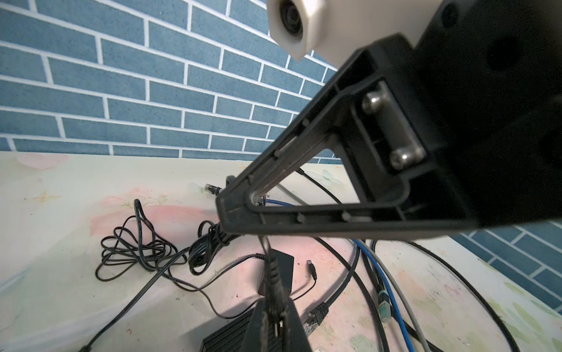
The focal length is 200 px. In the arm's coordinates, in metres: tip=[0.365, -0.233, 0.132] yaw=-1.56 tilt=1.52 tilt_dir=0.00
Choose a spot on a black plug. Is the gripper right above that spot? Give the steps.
Black plug: pixel (274, 283)
Spot straight below the gripper: (271, 307)
Offset right in the picture ~ -0.003 m
Offset up in the picture ~ 0.002 m
Picture right, in the arm's axes = (cos(yaw), sin(yaw)) = (cos(-1.56), sin(-1.56)) = (0.011, -1.000)
Picture up, in the arm's axes = (-sin(yaw), cos(yaw)) = (1.000, 0.011)
Move = offset right * picture right + offset up * picture up = -0.003 * (0.011, -1.000) + 0.002 * (1.000, 0.011) = (0.002, 0.003) m
Goal = tip + move = (0.365, -0.233) + (0.002, 0.003) = (0.367, -0.230) m
Distance to move = sqrt(0.002**2 + 0.003**2) = 0.004 m
Lined up (within 0.02 m)? 0.004 < 0.02, so yes
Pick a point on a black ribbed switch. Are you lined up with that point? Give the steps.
Black ribbed switch: pixel (227, 339)
Spot straight below the gripper: (271, 307)
Offset right in the picture ~ -0.008 m
Offset up in the picture ~ 0.030 m, ignoring height (the point only appears below the landing spot because of the viewpoint)
Picture right, in the arm's axes = (cos(yaw), sin(yaw)) = (cos(-1.56), sin(-1.56)) = (0.011, -1.000)
Picture up, in the arm's axes = (-sin(yaw), cos(yaw)) = (1.000, 0.011)
Move = offset right * picture right + offset up * picture up = -0.008 * (0.011, -1.000) + 0.030 * (1.000, 0.011) = (0.030, 0.008) m
Goal = tip + move = (0.365, -0.233) + (0.030, 0.008) = (0.395, -0.225) m
Distance to move = sqrt(0.030**2 + 0.008**2) = 0.031 m
Lined up (within 0.02 m)? 0.031 >= 0.02, so no
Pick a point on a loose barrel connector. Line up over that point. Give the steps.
Loose barrel connector: pixel (312, 270)
Spot straight below the gripper: (271, 307)
Offset right in the picture ~ 0.095 m
Offset up in the picture ~ 0.136 m
Picture right, in the arm's axes = (cos(yaw), sin(yaw)) = (cos(-1.56), sin(-1.56)) = (0.011, -1.000)
Picture up, in the arm's axes = (-sin(yaw), cos(yaw)) = (1.000, 0.011)
Move = offset right * picture right + offset up * picture up = 0.095 * (0.011, -1.000) + 0.136 * (1.000, 0.011) = (0.137, -0.094) m
Goal = tip + move = (0.365, -0.233) + (0.137, -0.094) = (0.502, -0.327) m
Distance to move = sqrt(0.137**2 + (-0.094)**2) = 0.166 m
Lined up already (within 0.02 m)? 0.166 >= 0.02, so no
